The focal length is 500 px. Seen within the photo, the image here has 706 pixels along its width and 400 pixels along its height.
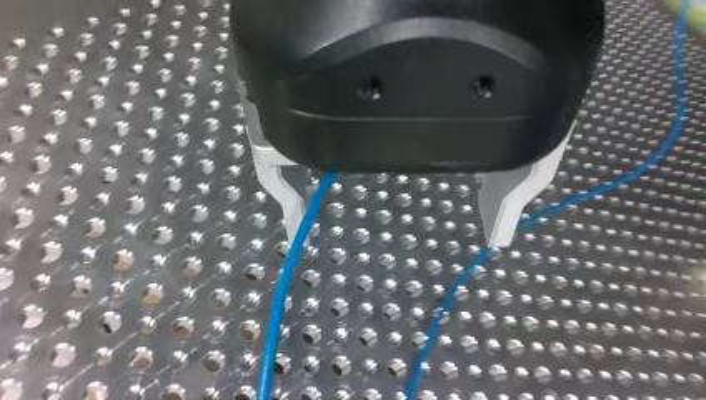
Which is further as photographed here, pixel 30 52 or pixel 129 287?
pixel 30 52

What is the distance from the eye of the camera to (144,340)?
8.21 inches

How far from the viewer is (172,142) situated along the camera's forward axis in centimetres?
26.2

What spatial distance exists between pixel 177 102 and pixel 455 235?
173mm

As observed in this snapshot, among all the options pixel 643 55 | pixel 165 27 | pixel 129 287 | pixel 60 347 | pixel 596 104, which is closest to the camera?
pixel 60 347

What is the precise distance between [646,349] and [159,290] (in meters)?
0.28

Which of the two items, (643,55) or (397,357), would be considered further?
(643,55)

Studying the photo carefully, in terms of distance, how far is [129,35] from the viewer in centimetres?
28.7

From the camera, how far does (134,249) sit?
0.23 m

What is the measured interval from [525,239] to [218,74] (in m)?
0.21

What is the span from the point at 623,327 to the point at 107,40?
0.34 metres

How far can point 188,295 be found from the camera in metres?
0.23

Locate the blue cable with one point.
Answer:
(275, 314)

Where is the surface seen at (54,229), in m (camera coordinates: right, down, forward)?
(-0.131, 0.006, 0.218)

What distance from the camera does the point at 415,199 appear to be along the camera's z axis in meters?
0.30

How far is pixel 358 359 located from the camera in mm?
238

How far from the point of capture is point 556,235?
1.076 feet

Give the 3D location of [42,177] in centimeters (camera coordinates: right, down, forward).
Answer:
(-14.2, -1.7, 22.8)
